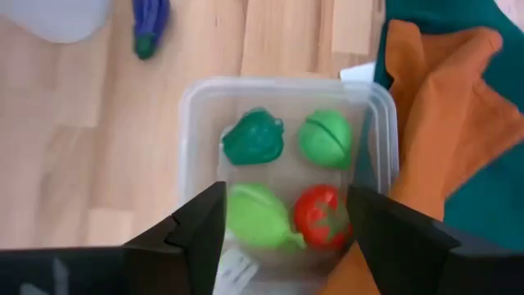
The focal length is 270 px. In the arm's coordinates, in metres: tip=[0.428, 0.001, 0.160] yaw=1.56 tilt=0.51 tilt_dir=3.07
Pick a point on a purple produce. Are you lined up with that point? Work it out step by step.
Purple produce: at (151, 24)
Where the gripper would land: (267, 193)
Error right in the picture ≈ -0.110 m
Error up in the picture ≈ 0.157 m
Picture right, in the arm's axes = (cos(yaw), sin(yaw)) = (cos(1.56), sin(1.56)) = (0.011, 1.000)
Picture up, in the arm's axes = (-sin(yaw), cos(yaw)) = (-1.000, 0.011)
Move = error right × picture right + error up × picture up = -0.110 × (0.011, 1.000) + 0.157 × (-1.000, 0.011) = (-0.158, -0.108) m
New position = tip + move = (0.428, 0.001) + (-0.158, -0.108) = (0.270, -0.107) m
Distance to move = √((-0.158)² + (-0.108)²) = 0.191 m
Lined up (within 0.02 m)? 0.191 ≥ 0.02, so no
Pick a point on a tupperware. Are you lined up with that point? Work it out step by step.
Tupperware: at (196, 106)
Where the gripper would land: (267, 193)
Error right in the picture ≈ -0.058 m
Error up in the picture ≈ 0.067 m
Picture right, in the arm's axes = (cos(yaw), sin(yaw)) = (cos(1.56), sin(1.56)) = (0.011, 1.000)
Picture up, in the arm's axes = (-sin(yaw), cos(yaw)) = (-1.000, 0.011)
Move = error right × picture right + error up × picture up = -0.058 × (0.011, 1.000) + 0.067 × (-1.000, 0.011) = (-0.068, -0.057) m
New position = tip + move = (0.428, 0.001) + (-0.068, -0.057) = (0.360, -0.056) m
Distance to move = √((-0.068)² + (-0.057)²) = 0.089 m
Lined up (within 0.02 m)? 0.089 ≥ 0.02, so no
